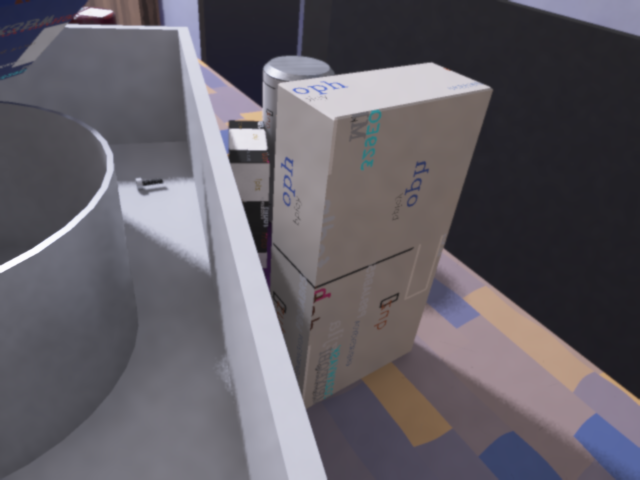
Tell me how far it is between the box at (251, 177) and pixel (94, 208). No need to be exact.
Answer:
Measured point to point, the box at (251, 177) and pixel (94, 208) are 121 mm apart.
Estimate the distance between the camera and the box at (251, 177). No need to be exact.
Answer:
From the viewpoint of this photo, the box at (251, 177) is 318 mm away.
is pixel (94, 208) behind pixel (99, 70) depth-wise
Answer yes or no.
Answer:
No.
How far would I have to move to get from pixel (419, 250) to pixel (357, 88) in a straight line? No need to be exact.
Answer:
Pixel (419, 250) and pixel (357, 88) are 95 mm apart.
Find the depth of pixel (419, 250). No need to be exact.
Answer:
The scene depth at pixel (419, 250) is 249 mm.
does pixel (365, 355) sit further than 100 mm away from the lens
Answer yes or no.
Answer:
Yes.
